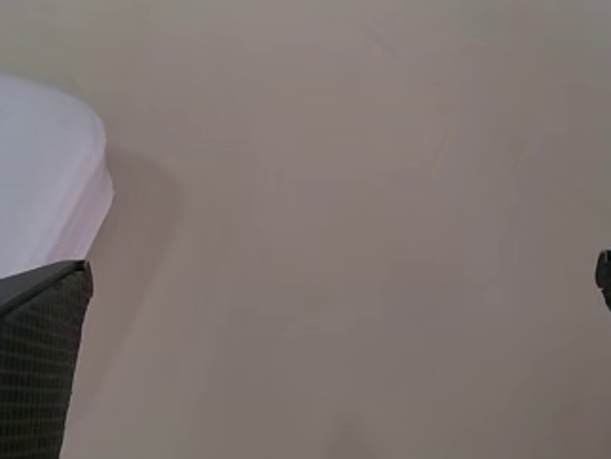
Which is more close to camera, point [73, 319] or point [78, 184]?
Answer:
Should be point [73, 319].
Which is more close to camera, point [12, 414] or point [148, 209]?
Answer:
Should be point [12, 414].
Which is more close to camera, point [21, 429] or point [46, 135]?
Answer:
Should be point [21, 429].
